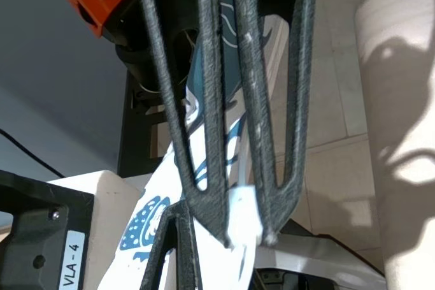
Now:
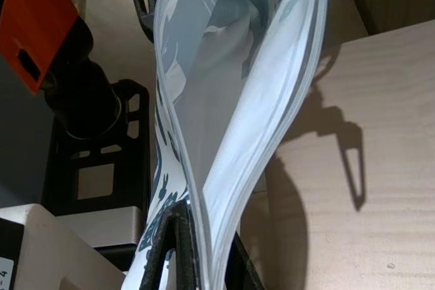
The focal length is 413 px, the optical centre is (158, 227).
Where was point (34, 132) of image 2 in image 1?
[109, 88]
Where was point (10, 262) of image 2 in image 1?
[81, 235]
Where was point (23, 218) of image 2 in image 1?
[93, 187]
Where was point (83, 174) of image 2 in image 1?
[159, 130]
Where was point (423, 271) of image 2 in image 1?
out of view
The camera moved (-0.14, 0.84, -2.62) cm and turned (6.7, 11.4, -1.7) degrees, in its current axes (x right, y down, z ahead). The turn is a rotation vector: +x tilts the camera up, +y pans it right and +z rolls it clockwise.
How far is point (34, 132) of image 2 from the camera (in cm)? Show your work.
Same point in image 1: (109, 88)
Lens distortion: small
Corrected for the turn = (109, 88) rotated by (-6.7, -11.4, 1.7) degrees = (29, 133)
Parallax in x = 29 - 34 = -5 px, too small to triangulate
Estimated depth ≈ 94.3 cm
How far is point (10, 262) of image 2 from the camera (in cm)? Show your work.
Same point in image 1: (81, 235)
Lens distortion: small
Corrected for the turn = (81, 235) rotated by (-6.7, -11.4, 1.7) degrees = (-11, 282)
Parallax in x = -11 - 10 = -21 px
Pixels from centre = -11 - 158 = -169 px
Depth = (focal length × move right - pixels from centre × move ahead) / parallax = (413 × (-0.14) - (-169) × (-2.62)) / (-21) = (-57.82 - 442.78) / (-21) = -500.6 / (-21) = 23.8 cm
